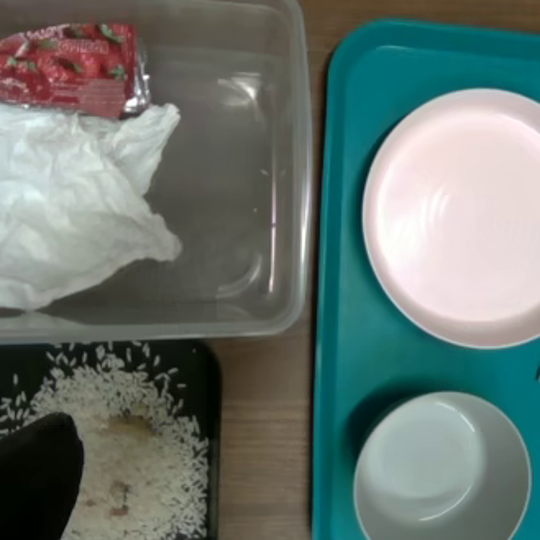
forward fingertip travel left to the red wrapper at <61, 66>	26.7 cm
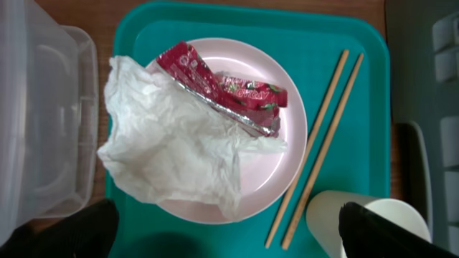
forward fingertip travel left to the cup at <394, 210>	6.7 cm
